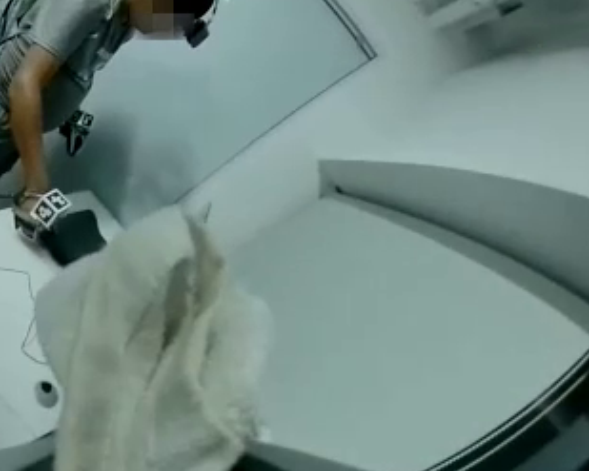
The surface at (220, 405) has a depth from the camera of 0.07 metres.
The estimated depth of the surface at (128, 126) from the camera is 1.24 metres.
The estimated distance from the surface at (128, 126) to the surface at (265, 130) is 0.67 metres.
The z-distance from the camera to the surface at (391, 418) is 0.43 metres.
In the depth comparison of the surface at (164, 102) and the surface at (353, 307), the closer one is the surface at (353, 307).
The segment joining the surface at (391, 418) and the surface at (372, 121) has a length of 1.40 metres.
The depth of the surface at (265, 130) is 1.44 metres.
